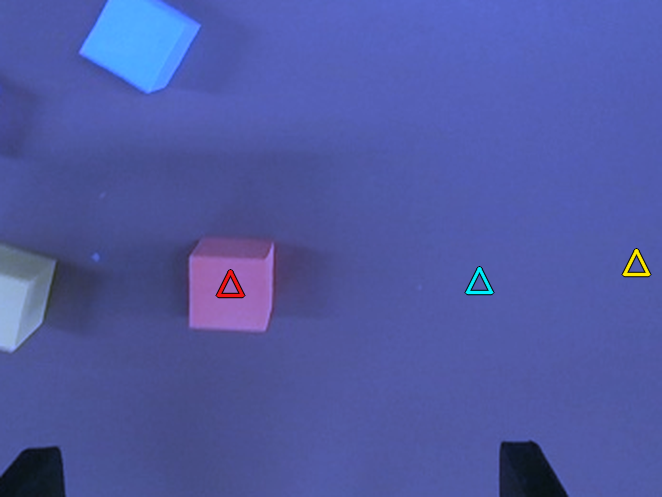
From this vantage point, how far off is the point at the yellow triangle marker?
0.641 meters
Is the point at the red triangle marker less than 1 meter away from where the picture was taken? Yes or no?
Yes
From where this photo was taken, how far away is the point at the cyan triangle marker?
0.648 meters
